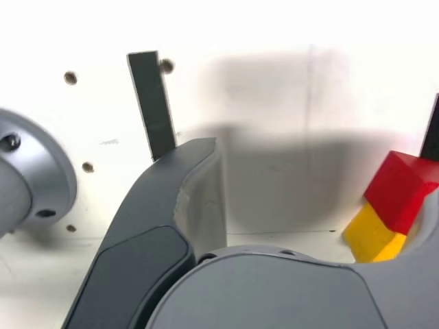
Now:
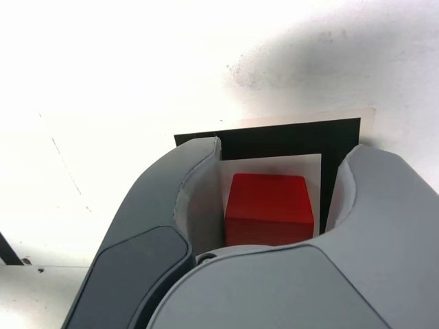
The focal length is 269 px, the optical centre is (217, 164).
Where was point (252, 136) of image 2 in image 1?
out of view
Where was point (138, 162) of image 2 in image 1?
[387, 120]
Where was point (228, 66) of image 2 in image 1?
out of view
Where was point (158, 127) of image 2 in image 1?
[426, 85]
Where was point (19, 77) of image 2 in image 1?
[308, 30]
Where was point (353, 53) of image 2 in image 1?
out of view
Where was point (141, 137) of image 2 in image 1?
[404, 95]
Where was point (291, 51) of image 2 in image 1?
out of view
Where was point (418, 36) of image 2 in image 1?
out of view
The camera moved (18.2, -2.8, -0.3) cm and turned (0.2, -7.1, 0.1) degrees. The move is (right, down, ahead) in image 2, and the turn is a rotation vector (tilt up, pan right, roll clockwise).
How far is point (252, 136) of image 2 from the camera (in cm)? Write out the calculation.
Match in image 1: out of view, so can't triangulate
Depth by eye: about 14.4 cm
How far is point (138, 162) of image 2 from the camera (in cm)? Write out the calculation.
Match in image 1: (387, 120)
Lens distortion: small
Without the rotation = (387, 120) rotated by (-0.2, 7.1, -0.1) degrees = (438, 117)
Shift in x = 438 - 138 = 300 px
Pixels from centre = 438 - 217 = 221 px
Depth = (focal length * move right - pixels from centre * move ahead) / shift = (269 * 18.2 - 221 * (-0.3)) / 300 = (4895.8 - (-66.3)) / 300 = 4962.1 / 300 = 16.5 cm
